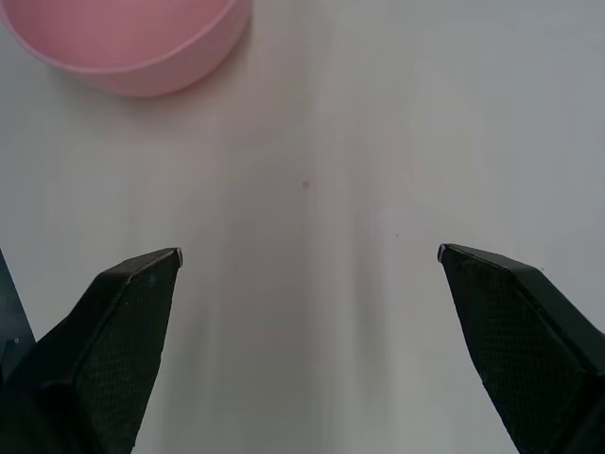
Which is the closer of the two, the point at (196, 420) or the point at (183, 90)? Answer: The point at (196, 420).
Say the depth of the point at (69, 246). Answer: 21.2 centimeters.
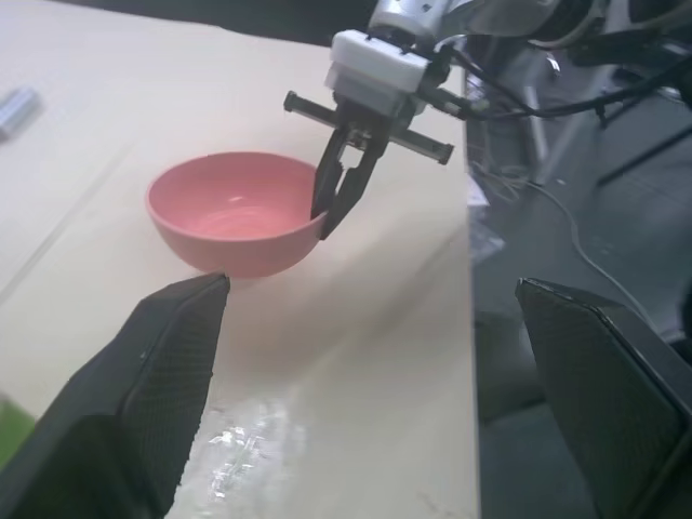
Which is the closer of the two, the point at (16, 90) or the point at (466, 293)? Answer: The point at (466, 293).
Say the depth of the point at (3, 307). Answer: 34.8 centimeters.
